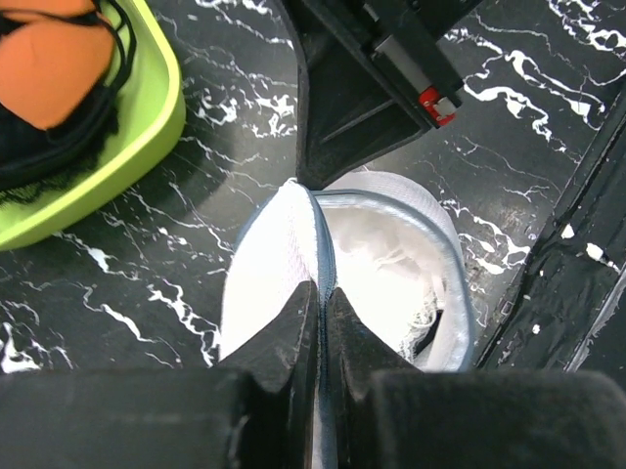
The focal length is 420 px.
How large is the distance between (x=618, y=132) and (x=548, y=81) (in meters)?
0.08

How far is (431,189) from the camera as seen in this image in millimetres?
394

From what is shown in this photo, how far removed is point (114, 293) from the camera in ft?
1.34

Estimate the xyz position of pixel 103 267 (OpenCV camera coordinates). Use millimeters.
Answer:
(-202, 32, 414)

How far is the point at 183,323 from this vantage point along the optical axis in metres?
0.40

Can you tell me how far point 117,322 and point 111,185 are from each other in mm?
132

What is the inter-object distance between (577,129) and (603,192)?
6.4 cm

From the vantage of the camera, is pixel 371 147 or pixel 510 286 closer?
pixel 371 147

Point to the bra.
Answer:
[380,258]

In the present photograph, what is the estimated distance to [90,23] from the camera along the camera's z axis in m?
0.43

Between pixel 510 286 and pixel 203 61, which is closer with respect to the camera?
pixel 510 286

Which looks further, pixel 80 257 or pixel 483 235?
pixel 80 257

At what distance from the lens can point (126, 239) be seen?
41.5 centimetres

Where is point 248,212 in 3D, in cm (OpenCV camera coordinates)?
(-6.1, -2.1, 41.0)

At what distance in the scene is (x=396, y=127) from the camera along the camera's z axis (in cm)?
20.3

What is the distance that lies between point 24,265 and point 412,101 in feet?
1.36

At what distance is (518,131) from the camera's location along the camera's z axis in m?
0.39

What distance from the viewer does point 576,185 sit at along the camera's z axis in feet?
1.25
